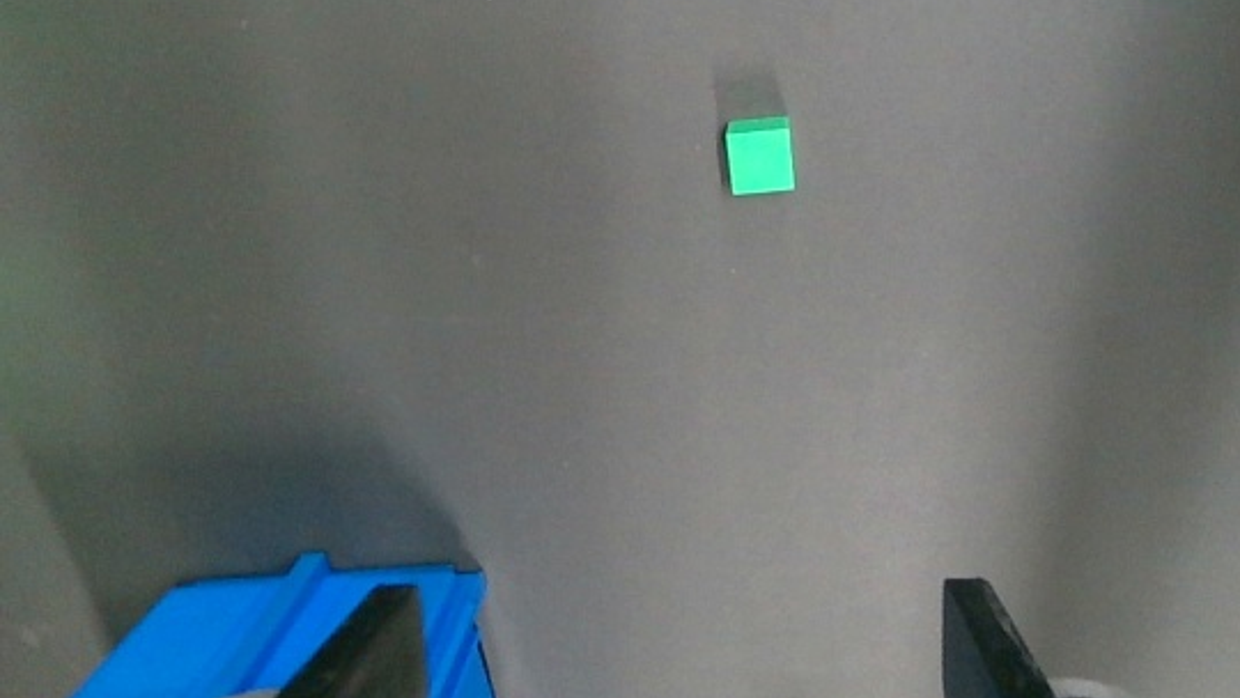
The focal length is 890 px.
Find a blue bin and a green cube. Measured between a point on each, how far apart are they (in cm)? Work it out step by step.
Blue bin: pixel (217, 639), depth ≈ 59.2 cm
Green cube: pixel (758, 143), depth ≈ 49.4 cm
Offset in the image plane ≈ 47.9 cm
Depth offset = 59.2 - 49.4 = 9.8 cm
Total distance = √(offset in the image plane² + depth offset²) = √(47.9² + 9.8²) = 48.9 cm
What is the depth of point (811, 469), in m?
0.62
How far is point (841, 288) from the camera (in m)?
0.56
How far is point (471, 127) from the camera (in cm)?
52.7
